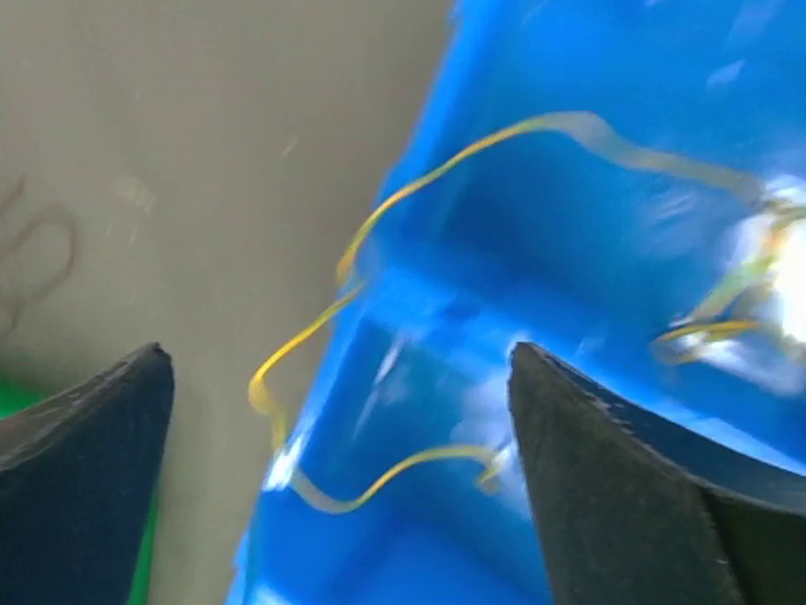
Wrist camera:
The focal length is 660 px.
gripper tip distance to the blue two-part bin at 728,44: 22.5 cm
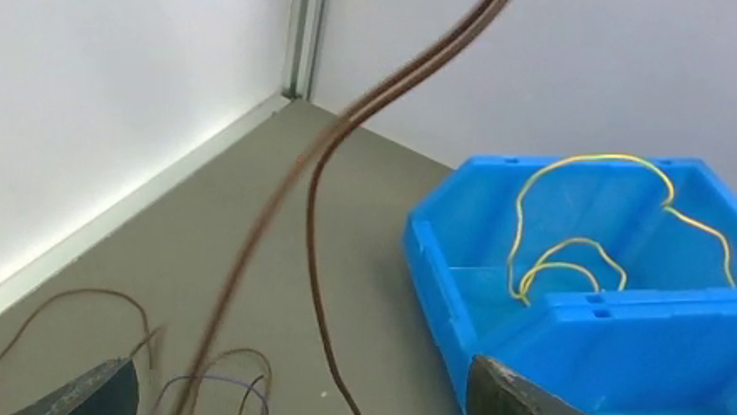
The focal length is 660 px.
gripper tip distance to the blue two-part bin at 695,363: 40.8 cm
